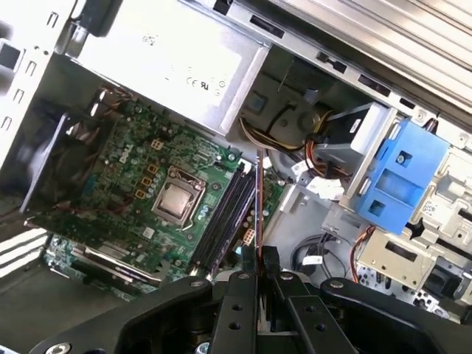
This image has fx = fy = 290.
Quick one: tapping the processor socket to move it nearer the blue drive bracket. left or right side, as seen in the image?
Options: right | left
left
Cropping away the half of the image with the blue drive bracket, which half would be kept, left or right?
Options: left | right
left
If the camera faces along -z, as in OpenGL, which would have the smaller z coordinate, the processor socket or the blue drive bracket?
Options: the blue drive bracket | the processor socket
the processor socket
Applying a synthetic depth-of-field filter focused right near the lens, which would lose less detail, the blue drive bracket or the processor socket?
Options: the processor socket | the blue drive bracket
the blue drive bracket
